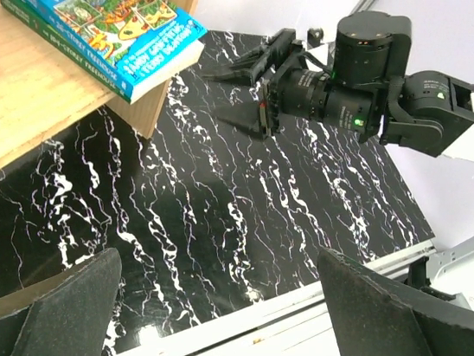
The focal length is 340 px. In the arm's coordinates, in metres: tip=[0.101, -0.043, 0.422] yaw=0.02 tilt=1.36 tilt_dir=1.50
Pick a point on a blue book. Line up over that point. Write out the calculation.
Blue book: pixel (128, 38)
Going straight down, the gripper lands at: (116, 343)
Gap right in the picture ≈ -0.063 m (measured parallel to the ground, though from here the point appears right of the landing spot)
Gap up in the picture ≈ 0.314 m
Picture right, in the arm's axes = (cos(yaw), sin(yaw)) = (cos(0.02), sin(0.02)) = (1.000, 0.020)
Picture up, in the arm's axes = (-sin(yaw), cos(yaw)) = (-0.020, 1.000)
Move = gap right × picture right + gap up × picture up = -0.063 × (1.000, 0.020) + 0.314 × (-0.020, 1.000) = (-0.069, 0.313) m
Target = tip + move = (0.101, -0.043) + (-0.069, 0.313) = (0.032, 0.270) m
Distance to move = √((-0.069)² + 0.313²) = 0.321 m
Lined up before the move (within 0.02 m)? 0.321 ≥ 0.02, so no
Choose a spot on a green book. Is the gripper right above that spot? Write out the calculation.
Green book: pixel (36, 21)
Going straight down, the gripper lands at: (116, 343)
Gap right in the picture ≈ -0.167 m
Gap up in the picture ≈ 0.328 m
Picture right, in the arm's axes = (cos(yaw), sin(yaw)) = (cos(0.02), sin(0.02)) = (1.000, 0.020)
Picture up, in the arm's axes = (-sin(yaw), cos(yaw)) = (-0.020, 1.000)
Move = gap right × picture right + gap up × picture up = -0.167 × (1.000, 0.020) + 0.328 × (-0.020, 1.000) = (-0.174, 0.325) m
Target = tip + move = (0.101, -0.043) + (-0.174, 0.325) = (-0.073, 0.282) m
Distance to move = √((-0.174)² + 0.325²) = 0.369 m
Lined up (within 0.02 m)? 0.369 ≥ 0.02, so no
